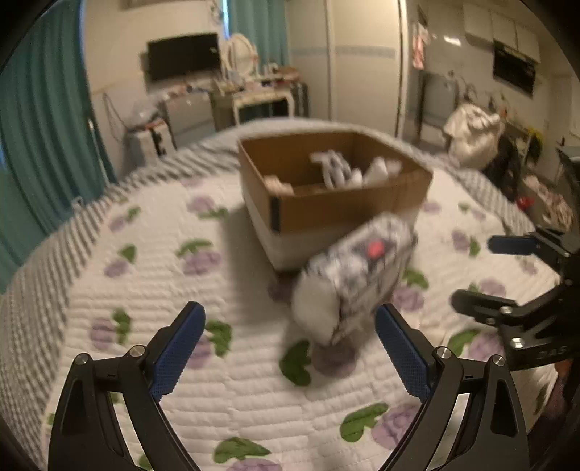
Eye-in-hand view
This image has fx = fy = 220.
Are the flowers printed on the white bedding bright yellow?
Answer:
No, they're purple.
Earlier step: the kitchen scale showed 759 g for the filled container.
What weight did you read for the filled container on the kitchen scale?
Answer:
759 g
Please compare the red label at (376, 249) and the cardboard box at (326, 207) and say which is nearer to the camera. Return JSON.
Answer:
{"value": "red label"}
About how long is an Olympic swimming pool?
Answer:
50 metres
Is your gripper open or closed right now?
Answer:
Open
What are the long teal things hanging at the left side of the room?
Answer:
Curtains
Kindly provide the distance between the cardboard box at (326, 207) and pixel (321, 389). Report lengths in cm. Return JSON.
Answer:
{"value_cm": 16.3}
